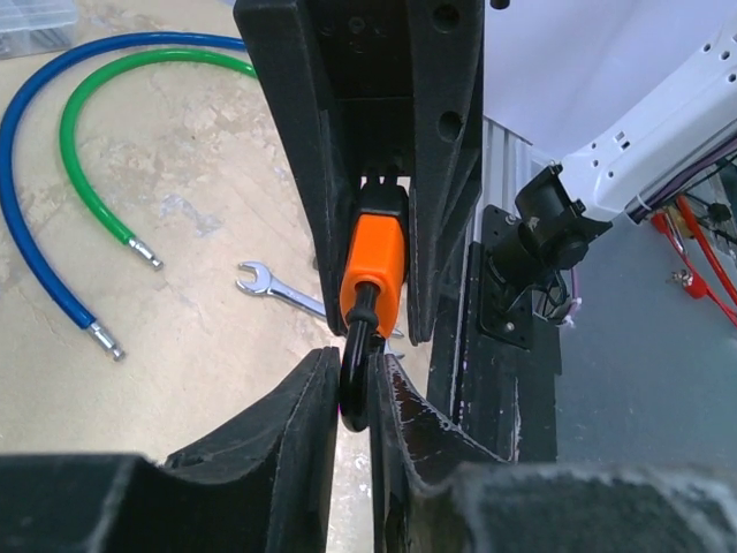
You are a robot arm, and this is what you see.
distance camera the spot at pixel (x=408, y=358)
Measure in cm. 48.3 centimetres, roughly.
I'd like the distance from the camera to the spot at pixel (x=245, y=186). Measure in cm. 51.0 centimetres from the camera.
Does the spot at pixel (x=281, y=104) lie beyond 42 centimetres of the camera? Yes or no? no
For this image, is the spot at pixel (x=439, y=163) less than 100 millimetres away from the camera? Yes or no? no
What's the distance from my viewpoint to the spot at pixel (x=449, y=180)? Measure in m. 0.171 metres.
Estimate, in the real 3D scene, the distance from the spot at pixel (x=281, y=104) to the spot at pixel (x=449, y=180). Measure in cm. I get 6.3 centimetres.
